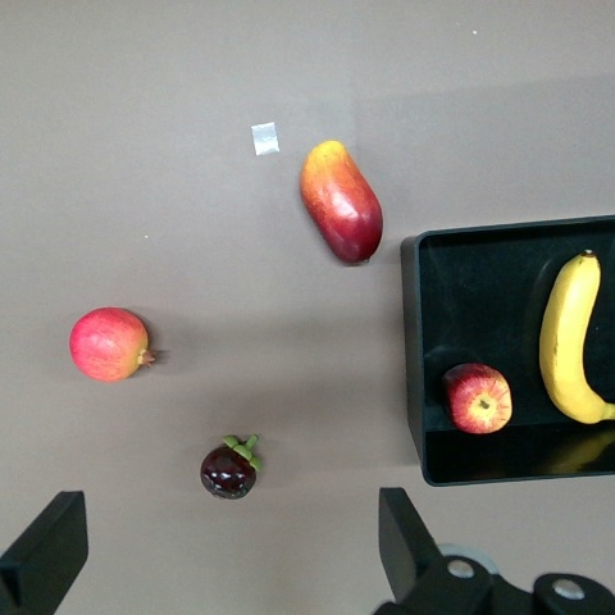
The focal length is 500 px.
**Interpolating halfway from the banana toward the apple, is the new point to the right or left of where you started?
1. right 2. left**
2.

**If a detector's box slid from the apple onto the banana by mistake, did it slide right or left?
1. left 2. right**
2.

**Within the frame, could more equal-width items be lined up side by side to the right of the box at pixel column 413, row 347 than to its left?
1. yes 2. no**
2.

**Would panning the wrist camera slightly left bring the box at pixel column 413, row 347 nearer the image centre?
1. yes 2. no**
2.

